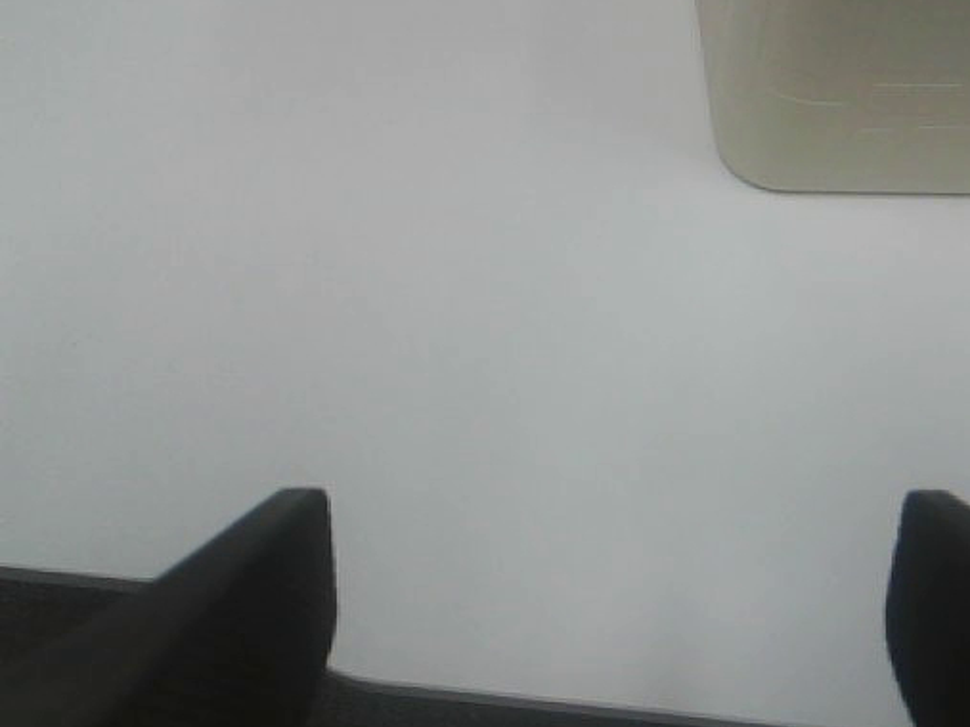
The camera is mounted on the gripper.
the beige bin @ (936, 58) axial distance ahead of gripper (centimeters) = 28.2
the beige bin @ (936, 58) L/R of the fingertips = right
